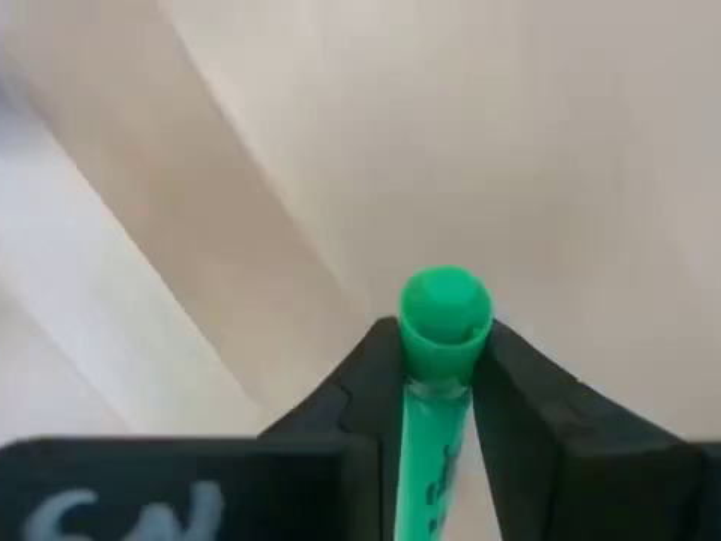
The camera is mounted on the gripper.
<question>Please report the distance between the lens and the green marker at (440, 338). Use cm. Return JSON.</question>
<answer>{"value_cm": 9.1}</answer>
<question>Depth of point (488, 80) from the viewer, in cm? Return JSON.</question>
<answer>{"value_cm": 14.0}</answer>
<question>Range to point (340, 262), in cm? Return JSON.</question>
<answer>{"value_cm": 15.6}</answer>
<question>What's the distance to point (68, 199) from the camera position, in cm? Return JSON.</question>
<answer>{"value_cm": 15.8}</answer>
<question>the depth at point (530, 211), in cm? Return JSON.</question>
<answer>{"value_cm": 14.8}</answer>
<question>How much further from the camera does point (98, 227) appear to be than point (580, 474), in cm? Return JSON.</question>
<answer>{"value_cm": 10.3}</answer>
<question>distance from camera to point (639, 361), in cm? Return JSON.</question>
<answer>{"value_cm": 15.7}</answer>
